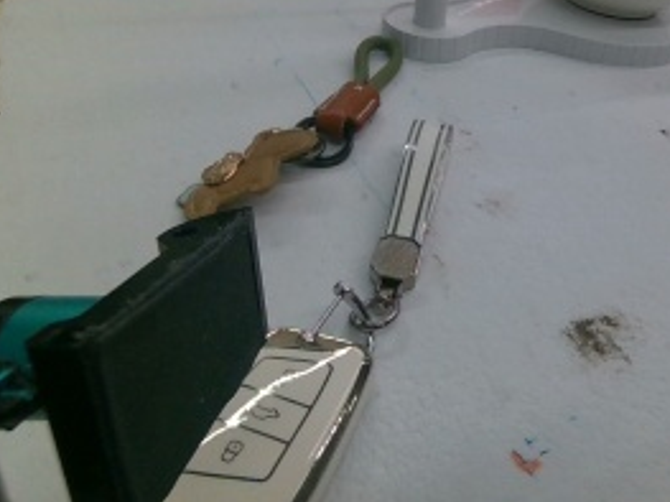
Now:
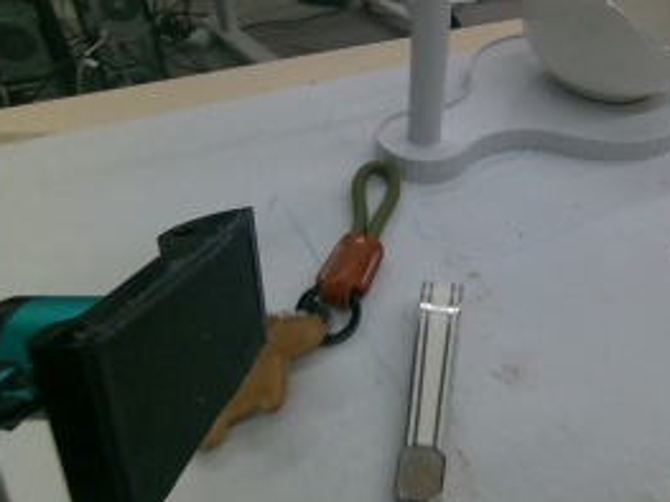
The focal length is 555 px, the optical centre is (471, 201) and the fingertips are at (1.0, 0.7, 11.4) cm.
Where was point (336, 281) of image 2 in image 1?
[332, 114]
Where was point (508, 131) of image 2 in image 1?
[511, 26]
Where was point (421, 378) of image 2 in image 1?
[404, 189]
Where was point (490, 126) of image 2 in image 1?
[494, 20]
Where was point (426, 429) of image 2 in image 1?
[405, 225]
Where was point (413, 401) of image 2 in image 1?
[395, 206]
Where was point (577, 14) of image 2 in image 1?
out of view
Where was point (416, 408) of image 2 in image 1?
[397, 210]
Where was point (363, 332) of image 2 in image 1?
[353, 161]
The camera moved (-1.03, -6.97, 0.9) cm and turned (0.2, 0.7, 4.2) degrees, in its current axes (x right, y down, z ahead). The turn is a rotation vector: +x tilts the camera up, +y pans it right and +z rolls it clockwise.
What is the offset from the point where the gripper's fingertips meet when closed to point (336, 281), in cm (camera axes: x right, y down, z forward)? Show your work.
In image 1: (332, 114)
Lens distortion: small
Corrected for the turn = (332, 114) rotated by (-0.2, -0.7, -4.2) degrees = (319, 126)
Disparity in y = 126 - 281 = -155 px
Pixels from centre = 126 - 201 = -75 px
Depth = (focal length * move down - pixels from centre * move ahead) / disparity = (555 * (-6.97) - (-75) * 0.9) / (-155) = (-3868.35 - (-67.5)) / (-155) = -3800.85 / (-155) = 24.5 cm
Right of the camera = (x - centre x) * depth / focal length = (336 - 471) * 24.5 / 555 = -6.0 cm
Down from the camera = (y - centre y) * depth / focal length = (281 - 201) * 24.5 / 555 = 3.5 cm
From the fingertips = (right, down, depth) - fingertips = (-6.0, 3.5, 24.5) - (1.0, 0.7, 11.4) = (-7.0, 2.8, 13.1) cm
Between the fingers? no
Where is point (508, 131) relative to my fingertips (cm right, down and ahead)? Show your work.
In image 1: (511, 26)
Lens distortion: small
Corrected for the turn = (511, 26) rotated by (-0.2, -0.7, -4.2) degrees = (491, 26)
Disparity in y = 26 - 131 = -105 px
Pixels from centre = 26 - 201 = -175 px
Depth = (focal length * move down - pixels from centre * move ahead) / disparity = (555 * (-6.97) - (-175) * 0.9) / (-105) = (-3868.35 - (-157.5)) / (-105) = -3710.85 / (-105) = 35.3 cm
Right of the camera = (x - centre x) * depth / focal length = (508 - 471) * 35.3 / 555 = 2.4 cm
Down from the camera = (y - centre y) * depth / focal length = (131 - 201) * 35.3 / 555 = -4.5 cm
From the fingertips = (right, down, depth) - fingertips = (2.4, -4.5, 35.3) - (1.0, 0.7, 11.4) = (1.4, -5.2, 23.9) cm
Between the fingers? no
